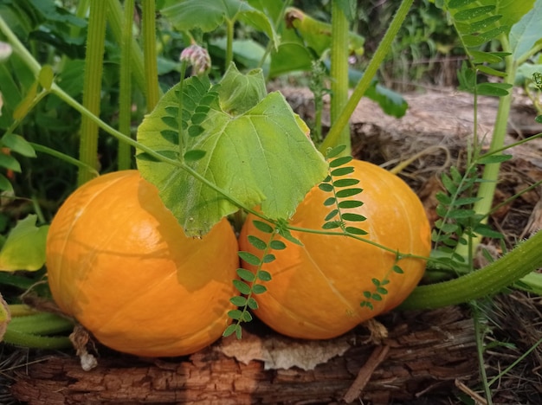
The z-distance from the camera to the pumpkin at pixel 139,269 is 0.74 metres.
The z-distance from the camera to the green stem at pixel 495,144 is 0.95 metres.
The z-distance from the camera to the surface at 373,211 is 0.79 metres.
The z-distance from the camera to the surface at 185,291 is 0.76 metres.
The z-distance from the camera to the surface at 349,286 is 0.78 metres.
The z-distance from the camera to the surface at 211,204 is 0.68 metres.
